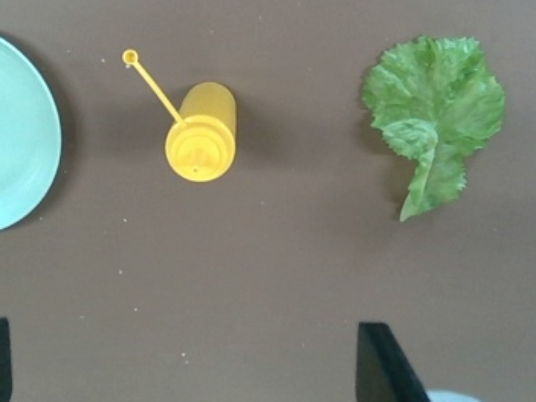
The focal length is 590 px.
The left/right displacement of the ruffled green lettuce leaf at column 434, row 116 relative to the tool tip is 19.7 centimeters right.
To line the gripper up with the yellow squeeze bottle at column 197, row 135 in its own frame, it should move 0.7 centimeters left and 2.3 centimeters up.
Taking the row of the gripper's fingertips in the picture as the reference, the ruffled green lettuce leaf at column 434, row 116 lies above it.
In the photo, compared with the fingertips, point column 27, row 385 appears lower.
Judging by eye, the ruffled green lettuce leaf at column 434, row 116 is 52.4 centimeters from the camera.
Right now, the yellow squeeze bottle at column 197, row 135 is 23.4 centimeters from the gripper tips.
